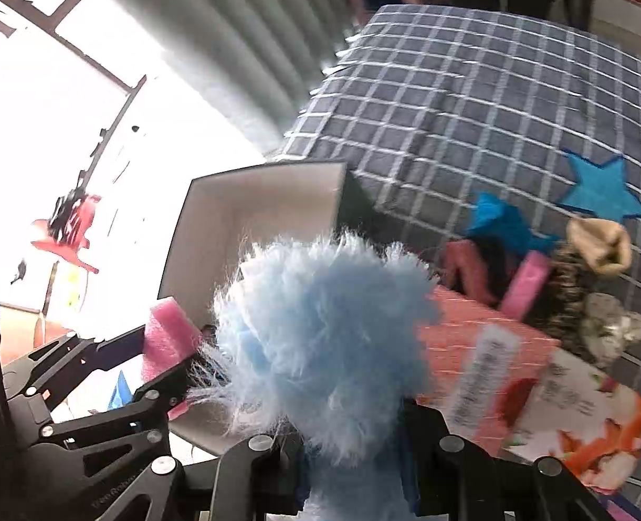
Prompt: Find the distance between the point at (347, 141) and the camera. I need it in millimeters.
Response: 405 mm.

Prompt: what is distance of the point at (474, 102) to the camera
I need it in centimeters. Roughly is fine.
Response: 35 cm.

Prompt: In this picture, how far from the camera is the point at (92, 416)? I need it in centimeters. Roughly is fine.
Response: 11 cm.

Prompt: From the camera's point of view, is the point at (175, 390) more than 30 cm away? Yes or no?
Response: No.

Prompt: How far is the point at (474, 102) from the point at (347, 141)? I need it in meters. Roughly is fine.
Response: 0.18 m.

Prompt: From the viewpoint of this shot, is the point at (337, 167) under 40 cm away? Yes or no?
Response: Yes.

